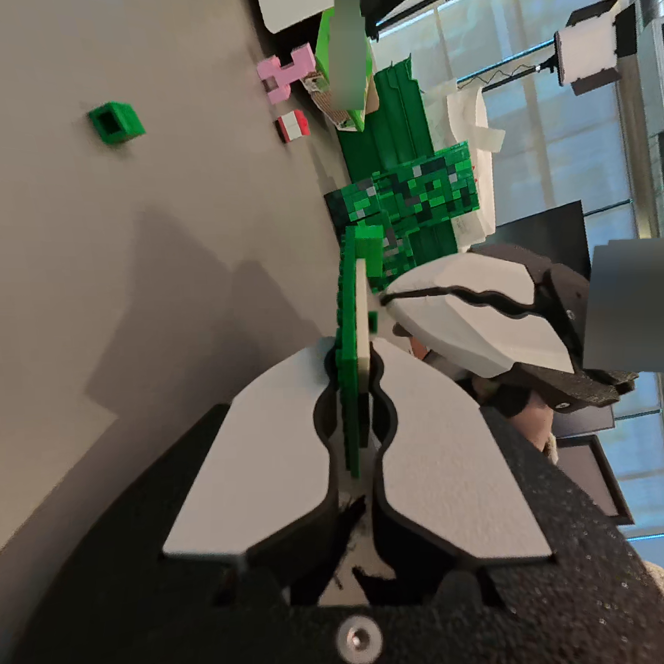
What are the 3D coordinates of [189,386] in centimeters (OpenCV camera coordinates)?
(-4.3, 1.8, 12.2)

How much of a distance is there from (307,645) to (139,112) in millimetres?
160

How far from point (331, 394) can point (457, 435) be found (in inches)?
1.38

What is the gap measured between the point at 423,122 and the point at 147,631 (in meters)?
0.643

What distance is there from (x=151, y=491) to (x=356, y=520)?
6.74 inches

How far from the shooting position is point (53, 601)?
5.6 cm

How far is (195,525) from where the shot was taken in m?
0.066

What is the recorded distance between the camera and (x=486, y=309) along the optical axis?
0.526 feet

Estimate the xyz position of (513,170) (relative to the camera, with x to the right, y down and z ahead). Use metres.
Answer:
(1.830, -1.577, 3.960)

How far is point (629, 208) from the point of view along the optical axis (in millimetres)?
3729

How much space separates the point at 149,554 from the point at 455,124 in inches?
24.62

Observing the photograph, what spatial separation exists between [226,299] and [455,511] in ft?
0.397

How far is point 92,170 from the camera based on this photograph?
0.373ft

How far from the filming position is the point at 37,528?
0.231ft

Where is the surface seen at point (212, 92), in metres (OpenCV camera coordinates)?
(-0.057, -0.115, 0.209)

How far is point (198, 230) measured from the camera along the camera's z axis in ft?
0.509

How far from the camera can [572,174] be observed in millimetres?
3822

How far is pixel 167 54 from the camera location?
6.84 inches
